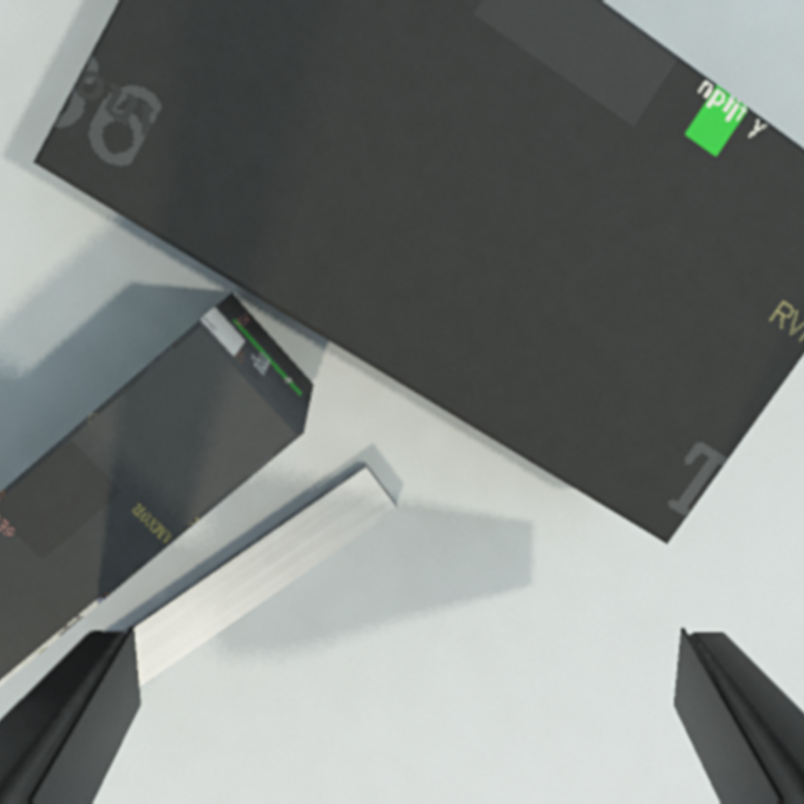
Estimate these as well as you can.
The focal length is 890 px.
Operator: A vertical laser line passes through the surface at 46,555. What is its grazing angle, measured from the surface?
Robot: approximately 90 degrees
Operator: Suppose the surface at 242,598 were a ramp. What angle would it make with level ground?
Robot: approximately 0 degrees
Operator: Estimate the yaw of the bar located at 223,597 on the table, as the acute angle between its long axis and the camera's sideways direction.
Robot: approximately 35 degrees
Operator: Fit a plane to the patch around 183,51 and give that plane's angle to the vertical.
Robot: approximately 90 degrees
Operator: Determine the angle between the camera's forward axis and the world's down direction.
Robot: approximately 14 degrees
